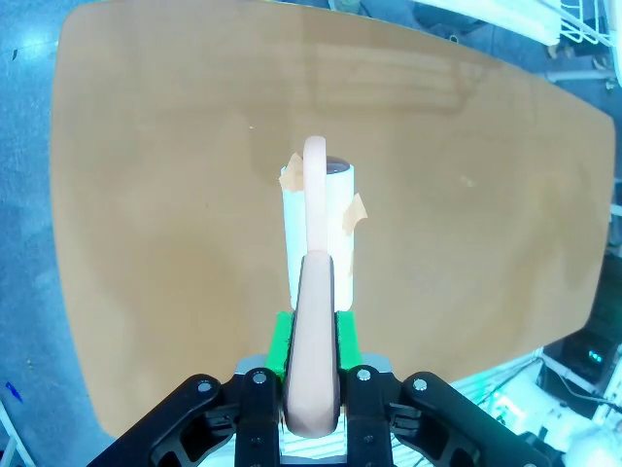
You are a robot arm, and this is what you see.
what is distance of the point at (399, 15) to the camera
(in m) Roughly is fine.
1.21 m.
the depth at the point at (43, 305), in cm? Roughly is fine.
110 cm.
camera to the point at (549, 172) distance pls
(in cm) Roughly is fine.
58 cm.
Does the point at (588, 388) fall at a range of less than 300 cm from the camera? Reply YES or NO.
YES.
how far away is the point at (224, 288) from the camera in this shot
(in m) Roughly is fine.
0.43 m.
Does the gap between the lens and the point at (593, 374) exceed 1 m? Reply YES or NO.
YES.
